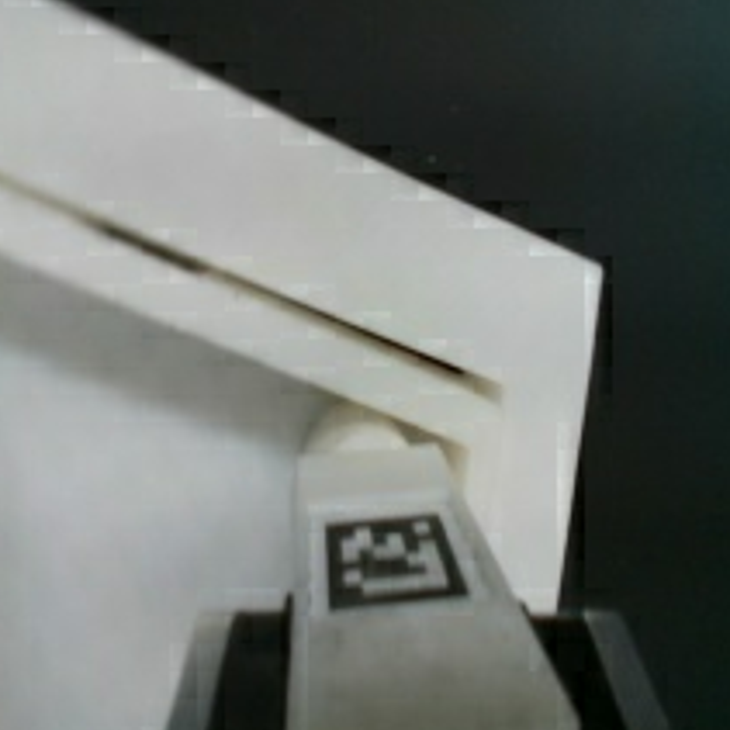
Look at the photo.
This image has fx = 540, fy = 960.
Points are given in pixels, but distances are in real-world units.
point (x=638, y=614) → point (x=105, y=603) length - 5.9in
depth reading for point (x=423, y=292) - 4.8in
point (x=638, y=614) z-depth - 6.4in
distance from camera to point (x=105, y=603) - 5.5in
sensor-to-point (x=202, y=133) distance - 4.4in
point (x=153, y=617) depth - 5.6in
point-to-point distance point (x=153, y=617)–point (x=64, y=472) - 1.2in
